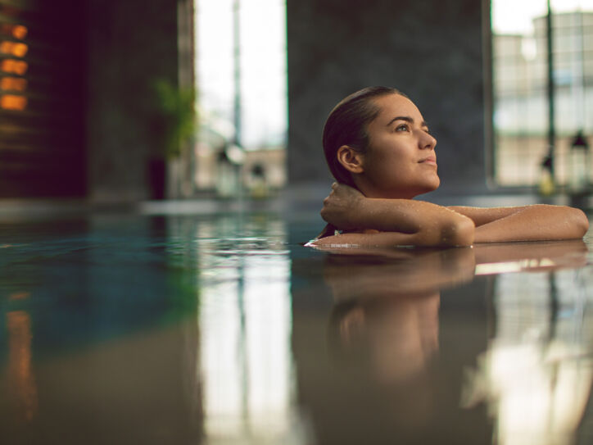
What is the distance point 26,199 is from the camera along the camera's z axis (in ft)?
29.4

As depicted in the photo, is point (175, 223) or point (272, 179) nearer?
point (175, 223)

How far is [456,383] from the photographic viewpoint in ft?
1.15

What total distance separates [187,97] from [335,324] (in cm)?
1062

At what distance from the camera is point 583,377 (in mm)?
360

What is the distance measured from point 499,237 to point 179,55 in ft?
37.8

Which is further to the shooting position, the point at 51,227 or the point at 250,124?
the point at 250,124

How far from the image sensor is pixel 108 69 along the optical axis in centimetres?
1111

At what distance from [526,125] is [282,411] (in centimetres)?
1103

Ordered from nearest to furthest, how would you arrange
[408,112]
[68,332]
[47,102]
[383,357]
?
[383,357]
[68,332]
[408,112]
[47,102]

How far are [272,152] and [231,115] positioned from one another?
3.54 ft

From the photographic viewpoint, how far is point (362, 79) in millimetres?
10594

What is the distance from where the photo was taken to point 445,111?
1023 centimetres

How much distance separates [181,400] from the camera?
34 cm

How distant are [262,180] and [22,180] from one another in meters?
3.69

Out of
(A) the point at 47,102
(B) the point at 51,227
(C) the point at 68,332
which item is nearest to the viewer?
(C) the point at 68,332

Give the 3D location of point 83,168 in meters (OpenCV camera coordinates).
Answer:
(-3.59, -0.91, 10.48)

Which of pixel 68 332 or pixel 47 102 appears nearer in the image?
pixel 68 332

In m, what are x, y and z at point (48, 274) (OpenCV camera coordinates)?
(-0.41, 0.09, 1.03)

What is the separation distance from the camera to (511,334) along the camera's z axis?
1.54ft

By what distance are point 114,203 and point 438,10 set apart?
6.12 meters

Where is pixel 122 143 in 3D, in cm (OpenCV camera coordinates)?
(-314, -143, 1119)

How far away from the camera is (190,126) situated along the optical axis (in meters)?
10.8
